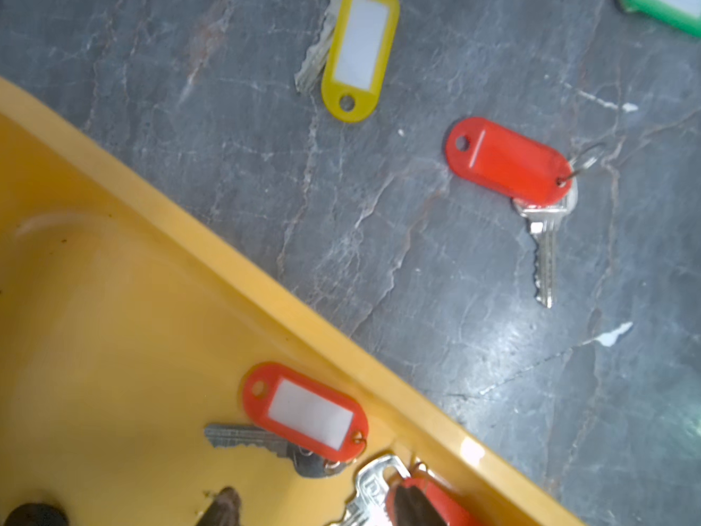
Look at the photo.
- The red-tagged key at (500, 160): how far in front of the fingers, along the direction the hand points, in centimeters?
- 8.1 cm
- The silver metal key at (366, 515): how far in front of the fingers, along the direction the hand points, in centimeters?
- 2.3 cm
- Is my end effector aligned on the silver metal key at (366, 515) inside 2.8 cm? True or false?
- false
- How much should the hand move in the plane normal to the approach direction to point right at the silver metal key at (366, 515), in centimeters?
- right by 1.8 cm; down by 3.9 cm
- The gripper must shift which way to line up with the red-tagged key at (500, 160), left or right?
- right
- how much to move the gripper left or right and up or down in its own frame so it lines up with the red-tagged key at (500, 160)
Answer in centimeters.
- right by 6.9 cm; up by 7.1 cm
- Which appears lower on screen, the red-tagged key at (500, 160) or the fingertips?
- the fingertips
